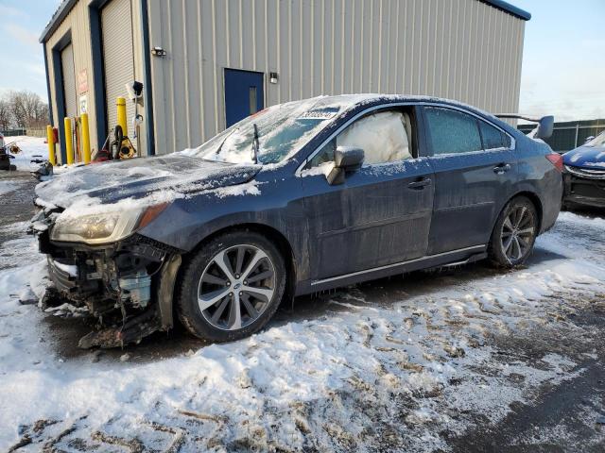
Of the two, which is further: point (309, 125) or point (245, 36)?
point (245, 36)

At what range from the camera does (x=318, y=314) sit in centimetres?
344

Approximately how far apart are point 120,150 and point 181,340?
7061 mm

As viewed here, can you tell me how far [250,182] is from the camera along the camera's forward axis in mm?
3018

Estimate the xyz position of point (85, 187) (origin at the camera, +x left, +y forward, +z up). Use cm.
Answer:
(138, 299, 25)

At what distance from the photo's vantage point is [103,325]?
2953 mm

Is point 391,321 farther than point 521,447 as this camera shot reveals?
Yes

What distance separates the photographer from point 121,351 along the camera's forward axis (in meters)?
2.82

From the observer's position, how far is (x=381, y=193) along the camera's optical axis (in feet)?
11.4

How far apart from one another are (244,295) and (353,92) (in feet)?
30.0

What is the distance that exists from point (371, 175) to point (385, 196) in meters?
0.20

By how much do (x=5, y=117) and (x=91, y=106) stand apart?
7893 cm

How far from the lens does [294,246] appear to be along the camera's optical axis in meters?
3.12

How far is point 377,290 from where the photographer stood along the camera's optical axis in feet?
13.3

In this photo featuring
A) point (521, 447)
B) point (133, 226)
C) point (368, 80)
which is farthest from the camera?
point (368, 80)

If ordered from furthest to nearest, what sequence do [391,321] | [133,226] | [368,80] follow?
[368,80] → [391,321] → [133,226]

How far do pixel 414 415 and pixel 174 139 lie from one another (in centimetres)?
754

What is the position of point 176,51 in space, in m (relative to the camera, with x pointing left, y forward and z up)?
(2.30, 8.54, 3.19)

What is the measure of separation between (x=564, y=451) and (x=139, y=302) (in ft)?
7.34

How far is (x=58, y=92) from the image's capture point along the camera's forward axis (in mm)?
16406

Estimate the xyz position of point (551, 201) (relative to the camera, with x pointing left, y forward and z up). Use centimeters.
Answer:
(-256, 481, 26)

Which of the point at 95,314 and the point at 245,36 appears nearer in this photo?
the point at 95,314

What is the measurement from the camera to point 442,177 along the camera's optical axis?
386cm
